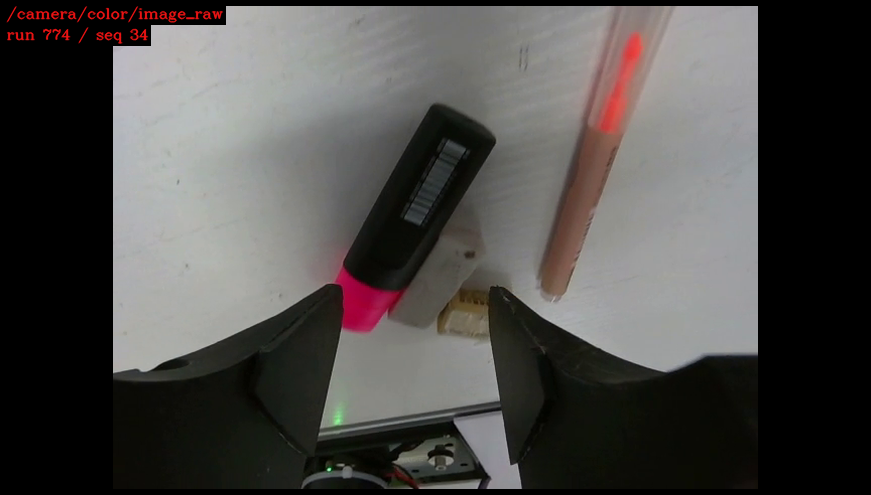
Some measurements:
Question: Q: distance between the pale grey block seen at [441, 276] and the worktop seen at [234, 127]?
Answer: 9.2 cm

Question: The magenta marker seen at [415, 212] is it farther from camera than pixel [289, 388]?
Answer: yes

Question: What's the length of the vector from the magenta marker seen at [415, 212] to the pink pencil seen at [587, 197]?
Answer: 6.1 cm

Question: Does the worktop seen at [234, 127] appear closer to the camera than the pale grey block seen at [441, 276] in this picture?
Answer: yes

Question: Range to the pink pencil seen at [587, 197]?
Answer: 14.0 cm

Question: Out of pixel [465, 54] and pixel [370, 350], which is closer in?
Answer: pixel [465, 54]

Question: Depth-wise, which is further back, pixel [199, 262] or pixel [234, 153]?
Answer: pixel [199, 262]

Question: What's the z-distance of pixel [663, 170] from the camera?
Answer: 14.1 cm

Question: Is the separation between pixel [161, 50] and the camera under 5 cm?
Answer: no

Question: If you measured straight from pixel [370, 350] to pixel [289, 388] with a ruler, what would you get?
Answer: 12.2 cm

